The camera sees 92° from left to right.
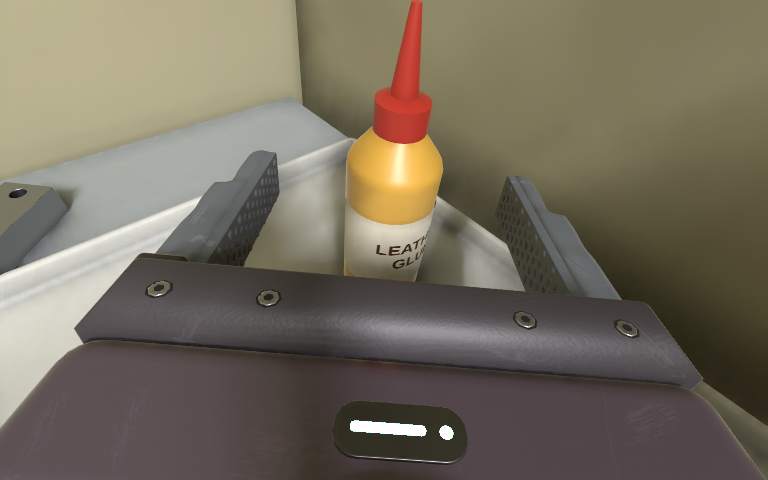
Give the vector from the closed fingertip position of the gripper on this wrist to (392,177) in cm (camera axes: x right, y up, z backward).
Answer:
(0.0, -0.2, 3.2)

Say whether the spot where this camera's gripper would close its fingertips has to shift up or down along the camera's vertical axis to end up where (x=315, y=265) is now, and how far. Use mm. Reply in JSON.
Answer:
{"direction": "down", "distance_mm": 38}

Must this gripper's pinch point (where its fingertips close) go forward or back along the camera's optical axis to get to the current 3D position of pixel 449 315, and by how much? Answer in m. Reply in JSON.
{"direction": "back", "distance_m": 0.090}

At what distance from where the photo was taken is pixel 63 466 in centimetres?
4.5

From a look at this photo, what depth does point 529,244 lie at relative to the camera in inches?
5.09

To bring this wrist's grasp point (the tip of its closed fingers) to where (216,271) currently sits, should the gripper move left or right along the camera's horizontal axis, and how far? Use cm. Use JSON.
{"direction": "left", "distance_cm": 3.7}

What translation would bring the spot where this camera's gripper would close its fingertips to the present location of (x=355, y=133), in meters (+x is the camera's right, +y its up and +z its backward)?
(-0.028, 0.071, -0.170)

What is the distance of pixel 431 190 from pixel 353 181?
29 mm

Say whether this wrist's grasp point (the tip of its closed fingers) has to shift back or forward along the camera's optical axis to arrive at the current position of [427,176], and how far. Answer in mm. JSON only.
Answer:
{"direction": "back", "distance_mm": 28}

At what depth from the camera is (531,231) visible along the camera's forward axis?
0.422 ft

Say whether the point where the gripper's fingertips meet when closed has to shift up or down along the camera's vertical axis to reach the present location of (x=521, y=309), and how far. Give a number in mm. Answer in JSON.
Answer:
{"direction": "down", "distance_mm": 39}

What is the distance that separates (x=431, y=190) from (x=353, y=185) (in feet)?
0.10

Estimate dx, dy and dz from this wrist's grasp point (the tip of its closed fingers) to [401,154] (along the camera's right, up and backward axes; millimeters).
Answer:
(3, 5, 33)

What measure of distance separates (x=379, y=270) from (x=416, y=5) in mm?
100

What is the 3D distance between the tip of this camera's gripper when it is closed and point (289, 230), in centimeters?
8.1

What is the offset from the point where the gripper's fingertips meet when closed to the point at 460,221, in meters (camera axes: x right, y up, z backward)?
(0.042, -0.013, -0.057)

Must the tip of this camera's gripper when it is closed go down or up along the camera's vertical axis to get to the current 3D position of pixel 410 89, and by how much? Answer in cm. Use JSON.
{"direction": "up", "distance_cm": 2.4}

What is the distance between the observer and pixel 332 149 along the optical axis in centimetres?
25.6

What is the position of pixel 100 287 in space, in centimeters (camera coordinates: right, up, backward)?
(-13.6, -2.3, -17.8)

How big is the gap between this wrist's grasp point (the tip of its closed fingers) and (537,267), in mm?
71
